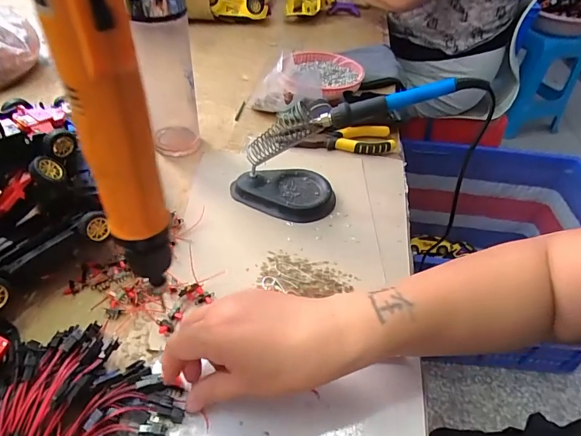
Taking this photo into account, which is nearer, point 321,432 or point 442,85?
point 321,432

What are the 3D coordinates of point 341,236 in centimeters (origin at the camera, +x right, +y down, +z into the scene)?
(5.5, 2.0, 43.1)

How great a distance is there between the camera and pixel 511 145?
6.938ft

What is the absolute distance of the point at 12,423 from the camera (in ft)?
0.844

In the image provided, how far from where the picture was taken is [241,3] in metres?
0.887

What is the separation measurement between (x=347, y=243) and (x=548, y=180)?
43.51 inches

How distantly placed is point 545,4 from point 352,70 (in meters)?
1.518

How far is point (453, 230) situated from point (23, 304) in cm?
128.4

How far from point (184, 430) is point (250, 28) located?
0.804m

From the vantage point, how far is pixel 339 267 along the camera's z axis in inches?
15.56

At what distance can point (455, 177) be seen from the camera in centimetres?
126.2

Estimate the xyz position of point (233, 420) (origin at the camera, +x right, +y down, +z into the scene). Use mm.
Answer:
(-41, 146, 289)

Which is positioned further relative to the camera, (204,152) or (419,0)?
(419,0)

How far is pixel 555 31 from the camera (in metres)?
1.716

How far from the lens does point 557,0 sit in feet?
5.546

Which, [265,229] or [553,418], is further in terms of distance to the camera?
[553,418]

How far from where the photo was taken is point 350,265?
398mm

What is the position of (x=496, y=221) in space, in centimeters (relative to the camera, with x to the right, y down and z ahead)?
(69.2, 1.3, 134.3)

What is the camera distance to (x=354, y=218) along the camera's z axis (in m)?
0.450

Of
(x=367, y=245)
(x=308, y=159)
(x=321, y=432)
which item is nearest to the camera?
(x=321, y=432)

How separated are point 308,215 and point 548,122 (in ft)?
7.240

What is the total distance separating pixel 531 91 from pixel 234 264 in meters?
2.069

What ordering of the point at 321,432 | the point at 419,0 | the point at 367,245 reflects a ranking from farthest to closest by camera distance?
1. the point at 419,0
2. the point at 367,245
3. the point at 321,432
